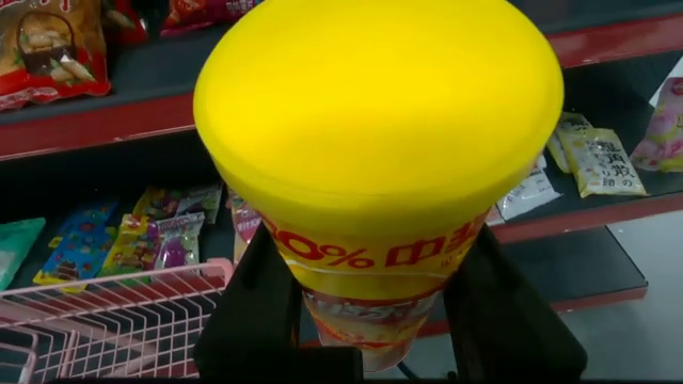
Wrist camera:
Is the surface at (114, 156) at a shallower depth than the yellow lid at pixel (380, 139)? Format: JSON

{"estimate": false}

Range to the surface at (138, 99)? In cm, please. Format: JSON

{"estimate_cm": 40}

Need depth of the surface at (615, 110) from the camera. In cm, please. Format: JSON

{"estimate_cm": 89}

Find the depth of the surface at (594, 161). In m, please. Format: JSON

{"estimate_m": 0.78}

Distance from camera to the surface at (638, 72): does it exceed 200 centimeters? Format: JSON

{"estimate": false}

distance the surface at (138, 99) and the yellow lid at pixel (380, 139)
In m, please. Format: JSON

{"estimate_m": 0.44}

